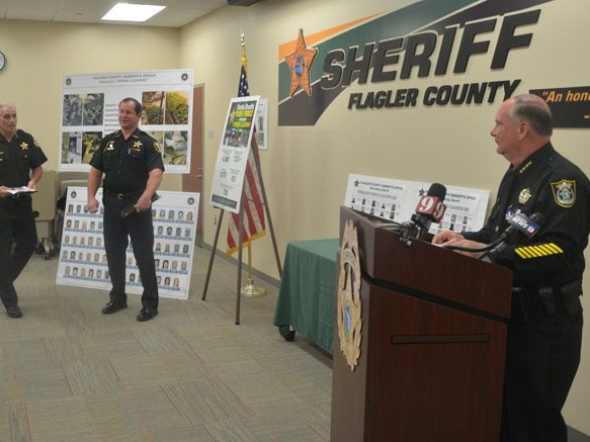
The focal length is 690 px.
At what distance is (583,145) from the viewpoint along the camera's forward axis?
10.5 ft

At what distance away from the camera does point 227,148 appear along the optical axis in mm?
5583

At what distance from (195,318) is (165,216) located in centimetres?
103

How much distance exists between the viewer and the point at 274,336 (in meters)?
4.87

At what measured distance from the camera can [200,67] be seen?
833cm

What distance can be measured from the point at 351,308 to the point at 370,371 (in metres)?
0.25

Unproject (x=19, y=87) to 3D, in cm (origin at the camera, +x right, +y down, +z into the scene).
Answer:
(-343, -167, 853)

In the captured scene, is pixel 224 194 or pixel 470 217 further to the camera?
pixel 224 194

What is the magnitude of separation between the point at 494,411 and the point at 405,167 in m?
2.67

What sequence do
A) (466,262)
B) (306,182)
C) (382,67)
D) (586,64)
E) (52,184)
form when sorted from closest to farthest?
(466,262) → (586,64) → (382,67) → (306,182) → (52,184)

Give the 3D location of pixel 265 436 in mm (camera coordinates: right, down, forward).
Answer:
(-140, 1029, 3284)

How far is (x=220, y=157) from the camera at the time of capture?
566 centimetres

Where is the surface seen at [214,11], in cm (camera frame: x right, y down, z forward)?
(-91, -236, 774)

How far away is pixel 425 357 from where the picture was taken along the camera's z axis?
6.44ft

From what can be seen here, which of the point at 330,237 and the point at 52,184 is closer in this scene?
the point at 330,237

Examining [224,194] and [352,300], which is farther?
[224,194]

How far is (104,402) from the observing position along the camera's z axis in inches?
144

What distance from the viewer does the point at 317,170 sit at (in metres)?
5.67

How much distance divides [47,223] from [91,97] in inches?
88.1

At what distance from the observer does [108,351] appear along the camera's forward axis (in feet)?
14.7

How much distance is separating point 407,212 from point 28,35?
6.11 meters

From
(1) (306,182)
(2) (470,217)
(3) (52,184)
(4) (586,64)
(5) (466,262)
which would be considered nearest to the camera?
(5) (466,262)

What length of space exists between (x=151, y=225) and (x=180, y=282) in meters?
0.83
